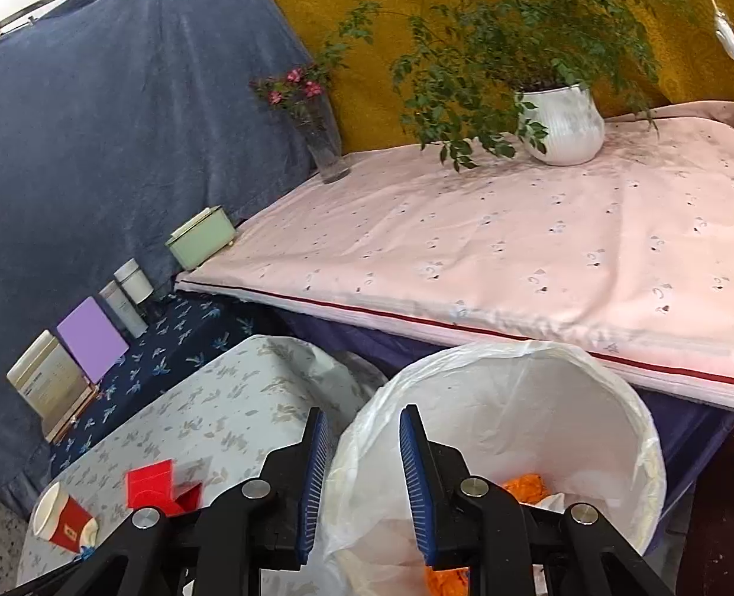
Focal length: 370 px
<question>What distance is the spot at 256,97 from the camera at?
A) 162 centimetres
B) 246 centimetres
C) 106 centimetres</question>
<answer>C</answer>
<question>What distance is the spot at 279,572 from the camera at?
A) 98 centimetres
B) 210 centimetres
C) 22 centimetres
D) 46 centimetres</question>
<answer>C</answer>
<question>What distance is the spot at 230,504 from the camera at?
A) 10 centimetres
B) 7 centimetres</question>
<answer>B</answer>
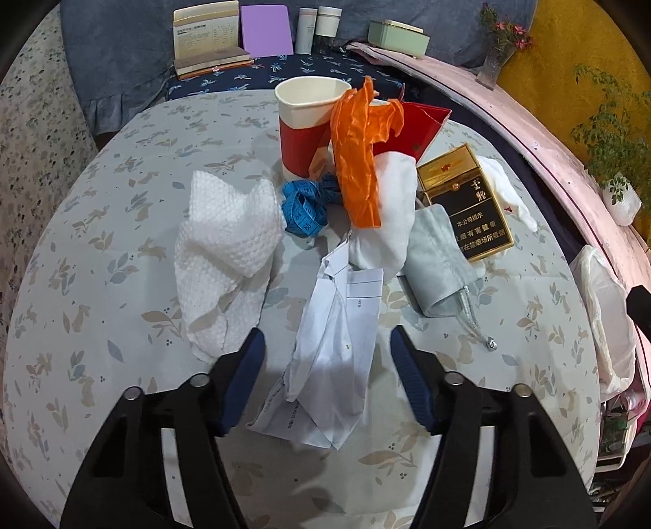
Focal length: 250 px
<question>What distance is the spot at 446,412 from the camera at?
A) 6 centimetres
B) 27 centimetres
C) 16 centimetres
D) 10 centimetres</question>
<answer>A</answer>
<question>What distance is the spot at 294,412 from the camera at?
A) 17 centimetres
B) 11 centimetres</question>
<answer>B</answer>
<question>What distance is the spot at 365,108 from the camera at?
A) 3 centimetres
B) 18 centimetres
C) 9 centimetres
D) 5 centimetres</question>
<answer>C</answer>
